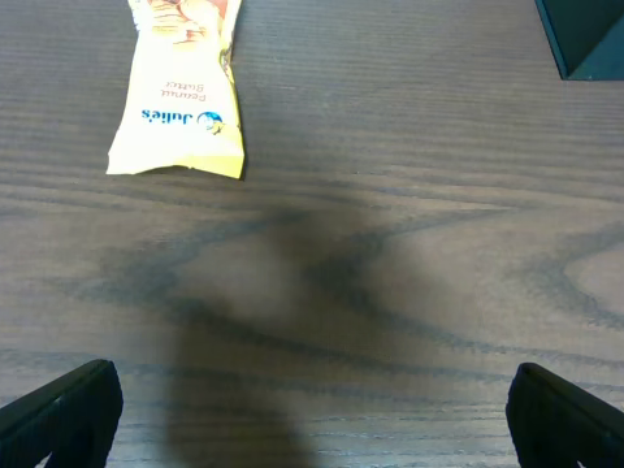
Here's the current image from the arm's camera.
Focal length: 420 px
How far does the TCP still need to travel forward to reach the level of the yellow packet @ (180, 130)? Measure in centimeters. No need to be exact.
14
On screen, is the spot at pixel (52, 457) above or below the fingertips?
below
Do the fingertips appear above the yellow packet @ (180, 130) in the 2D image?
no
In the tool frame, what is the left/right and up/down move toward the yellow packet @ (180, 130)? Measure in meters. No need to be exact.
left: 0.06 and up: 0.03
